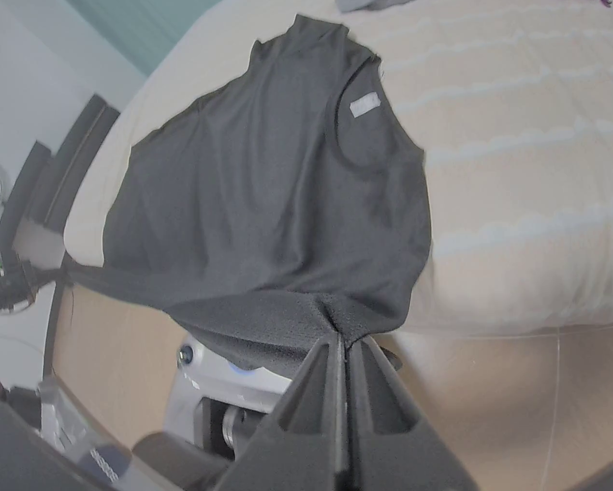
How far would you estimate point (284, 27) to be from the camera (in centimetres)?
41.9

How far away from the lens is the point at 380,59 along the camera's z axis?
256 mm

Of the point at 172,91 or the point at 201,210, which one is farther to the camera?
the point at 172,91

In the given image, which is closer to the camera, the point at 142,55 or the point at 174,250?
the point at 174,250

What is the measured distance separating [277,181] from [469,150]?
0.191m

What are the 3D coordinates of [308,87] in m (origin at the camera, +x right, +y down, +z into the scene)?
(-0.001, -0.209, 0.294)

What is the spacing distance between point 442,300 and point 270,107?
1.039ft

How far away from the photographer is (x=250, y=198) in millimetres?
265

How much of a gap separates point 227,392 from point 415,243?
0.422 meters

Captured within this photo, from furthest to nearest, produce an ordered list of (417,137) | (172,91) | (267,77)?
(172,91) > (267,77) > (417,137)

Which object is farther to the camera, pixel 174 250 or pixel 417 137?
pixel 174 250

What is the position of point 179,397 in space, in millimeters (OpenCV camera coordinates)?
(-276, 330, 481)

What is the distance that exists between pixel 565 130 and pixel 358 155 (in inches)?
7.74

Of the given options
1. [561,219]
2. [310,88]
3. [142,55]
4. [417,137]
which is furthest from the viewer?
[142,55]

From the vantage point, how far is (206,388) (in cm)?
44.3

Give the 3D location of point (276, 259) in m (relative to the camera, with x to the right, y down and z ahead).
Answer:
(-0.025, 0.012, 0.213)

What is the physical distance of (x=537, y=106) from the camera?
14.7cm

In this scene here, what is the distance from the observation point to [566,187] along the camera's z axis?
12.4 centimetres

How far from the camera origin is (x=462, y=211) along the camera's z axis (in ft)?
0.543

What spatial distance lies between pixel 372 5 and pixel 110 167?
0.810 metres

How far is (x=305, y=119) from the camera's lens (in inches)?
10.83

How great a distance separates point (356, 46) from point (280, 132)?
0.176 metres

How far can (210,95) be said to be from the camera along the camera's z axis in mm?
423
